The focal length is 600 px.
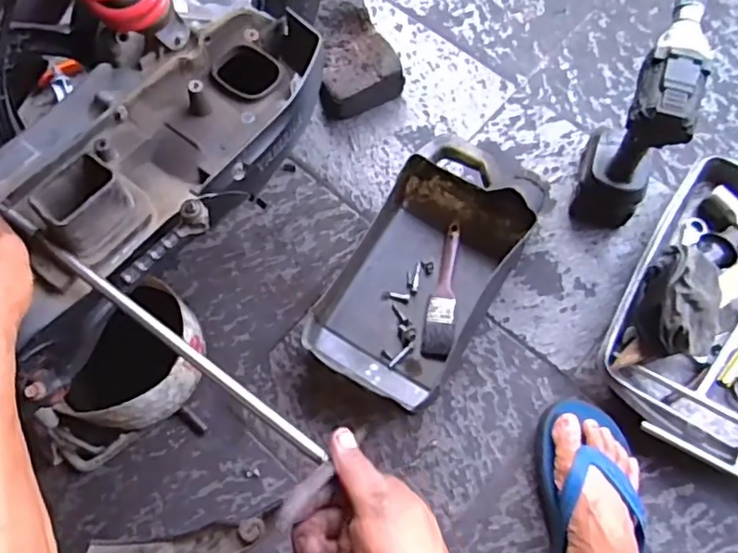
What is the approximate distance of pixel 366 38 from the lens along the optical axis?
0.861 metres

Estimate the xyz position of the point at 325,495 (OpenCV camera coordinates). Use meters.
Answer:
(-0.028, 0.140, 0.387)

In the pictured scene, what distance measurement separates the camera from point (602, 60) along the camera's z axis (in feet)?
2.849

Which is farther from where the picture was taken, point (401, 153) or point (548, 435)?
point (401, 153)

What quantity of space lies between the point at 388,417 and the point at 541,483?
18.6cm

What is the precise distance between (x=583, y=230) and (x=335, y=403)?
1.263 ft

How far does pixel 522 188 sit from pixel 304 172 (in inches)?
11.90

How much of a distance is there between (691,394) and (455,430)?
0.264 meters

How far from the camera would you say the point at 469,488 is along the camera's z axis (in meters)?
0.689

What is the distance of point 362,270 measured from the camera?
781 millimetres

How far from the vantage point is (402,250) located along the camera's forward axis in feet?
2.572

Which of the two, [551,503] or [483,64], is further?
[483,64]

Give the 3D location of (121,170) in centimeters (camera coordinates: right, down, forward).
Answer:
(-19.4, -8.3, 47.0)

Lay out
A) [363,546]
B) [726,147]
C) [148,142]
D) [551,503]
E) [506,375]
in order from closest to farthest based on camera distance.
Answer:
[363,546], [148,142], [551,503], [506,375], [726,147]

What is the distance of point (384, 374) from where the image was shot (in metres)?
0.729

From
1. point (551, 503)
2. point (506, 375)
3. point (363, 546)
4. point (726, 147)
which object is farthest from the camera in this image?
point (726, 147)

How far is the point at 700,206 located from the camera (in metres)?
0.764

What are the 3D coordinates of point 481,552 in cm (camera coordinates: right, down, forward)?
(12.3, 30.3, 66.7)

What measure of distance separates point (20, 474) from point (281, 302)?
44.3 cm

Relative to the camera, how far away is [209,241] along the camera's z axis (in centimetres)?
80.6

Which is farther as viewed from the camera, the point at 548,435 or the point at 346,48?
the point at 346,48

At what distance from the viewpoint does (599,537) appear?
587 millimetres

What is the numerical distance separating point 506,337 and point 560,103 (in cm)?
35.1
